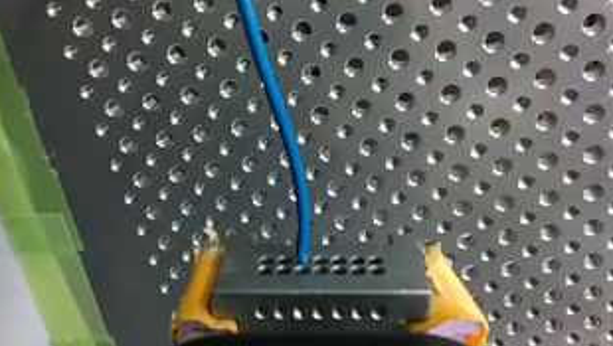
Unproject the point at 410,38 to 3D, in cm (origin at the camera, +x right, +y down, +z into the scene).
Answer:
(4.5, -5.9, 26.1)

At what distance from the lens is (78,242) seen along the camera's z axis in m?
0.336

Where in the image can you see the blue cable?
(277, 103)

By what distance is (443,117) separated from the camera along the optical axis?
0.905ft

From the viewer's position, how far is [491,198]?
0.956 ft

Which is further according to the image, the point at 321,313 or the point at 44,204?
the point at 44,204

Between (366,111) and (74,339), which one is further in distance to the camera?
(74,339)

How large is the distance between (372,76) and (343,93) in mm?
16

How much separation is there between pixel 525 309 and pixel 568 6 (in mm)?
159

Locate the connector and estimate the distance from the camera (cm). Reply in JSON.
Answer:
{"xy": [323, 307], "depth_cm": 11.2}

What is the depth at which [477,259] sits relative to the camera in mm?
309

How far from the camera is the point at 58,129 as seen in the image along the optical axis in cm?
30.4

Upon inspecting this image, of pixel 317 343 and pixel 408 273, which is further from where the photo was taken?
pixel 408 273

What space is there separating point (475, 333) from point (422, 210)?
0.192m

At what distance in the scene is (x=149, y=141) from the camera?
301mm

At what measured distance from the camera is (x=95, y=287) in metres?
0.350

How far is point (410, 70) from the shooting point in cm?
26.7

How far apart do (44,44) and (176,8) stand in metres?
0.069

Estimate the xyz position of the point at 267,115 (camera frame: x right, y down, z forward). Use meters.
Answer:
(-0.019, -0.028, 0.286)
